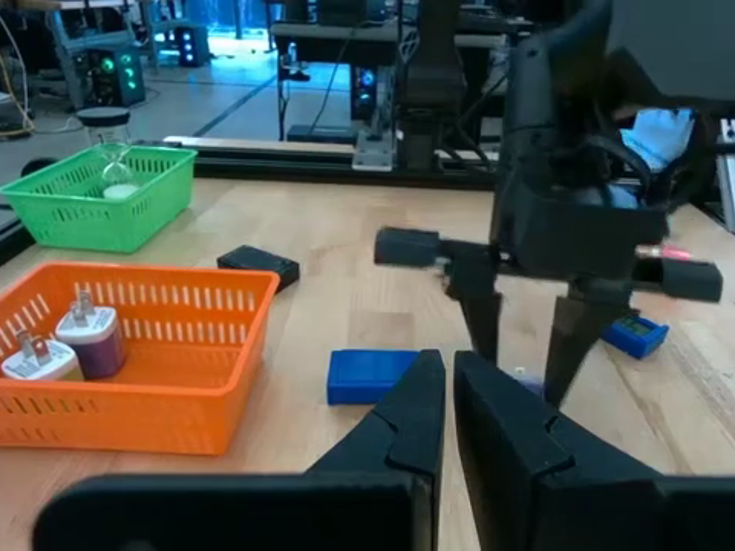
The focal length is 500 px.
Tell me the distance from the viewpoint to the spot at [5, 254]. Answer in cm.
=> 43.4 centimeters
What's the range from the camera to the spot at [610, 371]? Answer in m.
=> 0.326 meters
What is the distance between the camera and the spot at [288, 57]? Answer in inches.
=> 41.0 inches
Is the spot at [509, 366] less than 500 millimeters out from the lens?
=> Yes
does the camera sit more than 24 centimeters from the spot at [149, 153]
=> Yes
